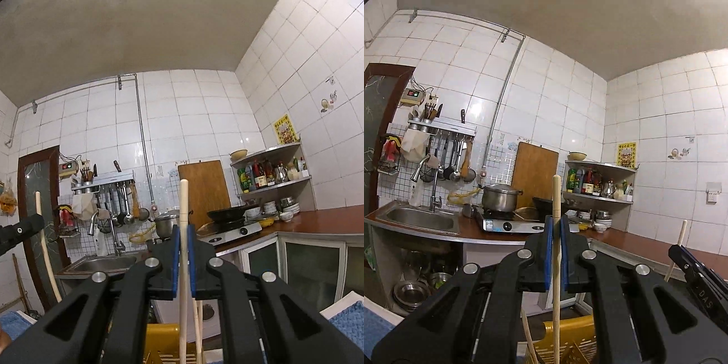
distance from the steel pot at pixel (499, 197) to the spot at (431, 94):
1054 millimeters
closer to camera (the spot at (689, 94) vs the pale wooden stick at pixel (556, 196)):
The pale wooden stick at pixel (556, 196)
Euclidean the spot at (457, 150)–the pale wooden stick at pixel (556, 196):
1280 millimeters
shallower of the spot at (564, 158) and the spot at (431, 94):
The spot at (431, 94)
